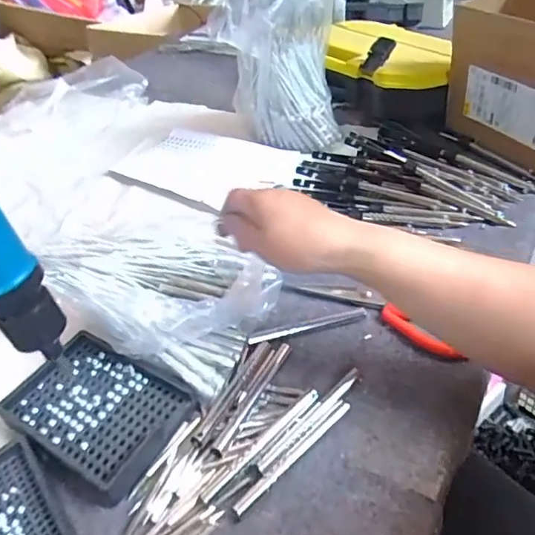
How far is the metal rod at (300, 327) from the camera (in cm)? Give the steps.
Opposite edges: (248, 340), (366, 313)
True size ≈ 11.2 cm
Apparent size = √((366 - 248)² + (340 - 313)²) = 121 px
Focal length ≈ 510 px
Distance from the camera = focal length · true size / apparent size = 510 · 11.2 / 121 = 47.2 cm
